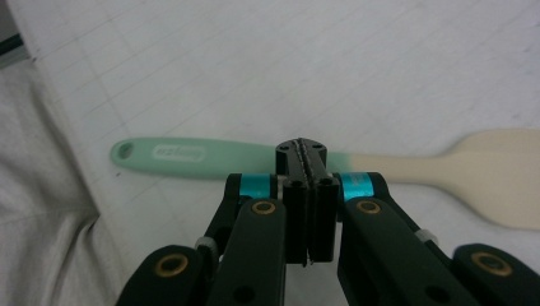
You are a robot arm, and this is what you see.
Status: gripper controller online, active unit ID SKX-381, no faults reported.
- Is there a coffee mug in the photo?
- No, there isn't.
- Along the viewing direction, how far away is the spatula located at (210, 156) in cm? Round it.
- 13 centimeters
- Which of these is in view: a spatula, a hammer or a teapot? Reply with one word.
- Spatula
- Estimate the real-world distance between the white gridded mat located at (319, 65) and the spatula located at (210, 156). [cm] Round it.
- 7 centimeters
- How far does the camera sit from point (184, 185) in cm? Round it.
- 12 centimeters
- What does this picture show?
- A black robotic gripper is positioned over a spatula with a mint-green handle and a cream head, lying on a white surface with faint grid lines.
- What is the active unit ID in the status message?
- The active unit ID is SKX-381.
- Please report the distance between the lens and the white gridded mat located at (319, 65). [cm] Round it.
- 14 centimeters
